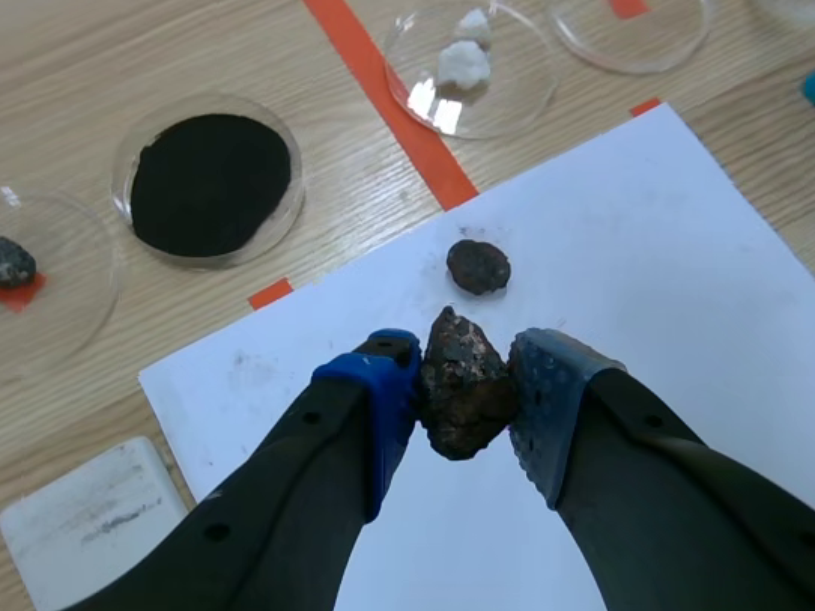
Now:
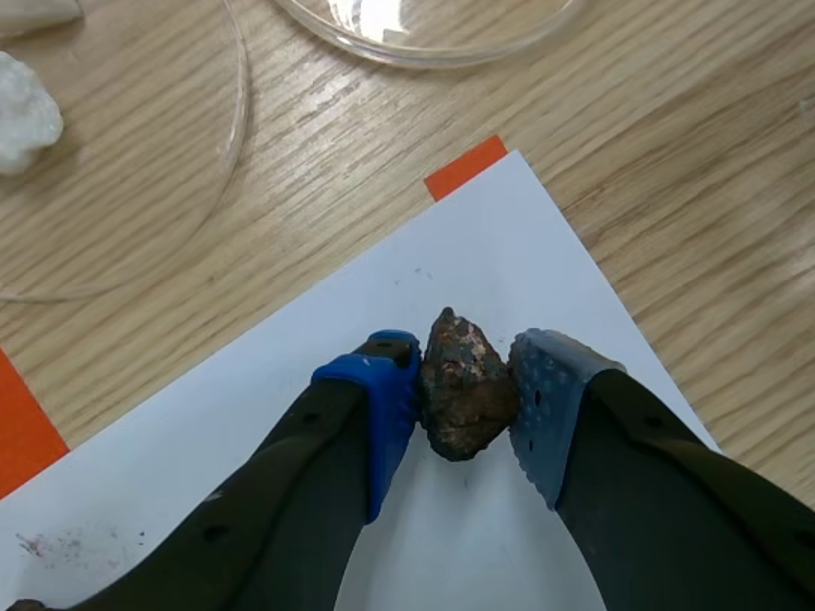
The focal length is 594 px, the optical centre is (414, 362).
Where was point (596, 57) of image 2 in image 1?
[694, 74]
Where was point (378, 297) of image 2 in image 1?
[611, 149]
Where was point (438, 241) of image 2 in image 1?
[635, 131]
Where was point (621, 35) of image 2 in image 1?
[703, 67]
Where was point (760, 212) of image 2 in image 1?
[767, 132]
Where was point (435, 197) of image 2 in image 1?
[632, 116]
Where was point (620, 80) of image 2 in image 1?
[704, 82]
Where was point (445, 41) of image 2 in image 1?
[634, 63]
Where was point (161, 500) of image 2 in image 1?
[520, 216]
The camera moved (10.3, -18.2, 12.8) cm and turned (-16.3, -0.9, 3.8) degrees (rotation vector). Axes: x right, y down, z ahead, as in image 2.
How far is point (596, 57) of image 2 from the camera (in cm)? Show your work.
Match in image 1: (694, 74)
Lens distortion: small
Without the rotation = (694, 74) rotated by (16.3, 0.9, -3.8) degrees = (738, -205)
Disparity in y = -205 - 57 = -262 px
Pixels from centre = -205 - 362 = -567 px
Depth = (focal length * move down - pixels from centre * move ahead) / disparity = (594 * (-18.2) - (-567) * 12.8) / (-262) = (-10810.8 - (-7257.6)) / (-262) = -3553.2 / (-262) = 13.6 cm
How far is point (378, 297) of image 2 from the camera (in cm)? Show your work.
Match in image 1: (611, 149)
Lens distortion: small
Without the rotation = (611, 149) rotated by (16.3, 0.9, -3.8) degrees = (632, -88)
Disparity in y = -88 - 297 = -385 px
Pixels from centre = -88 - 362 = -450 px
Depth = (focal length * move down - pixels from centre * move ahead) / disparity = (594 * (-18.2) - (-450) * 12.8) / (-385) = (-10810.8 - (-5760)) / (-385) = -5050.8 / (-385) = 13.1 cm
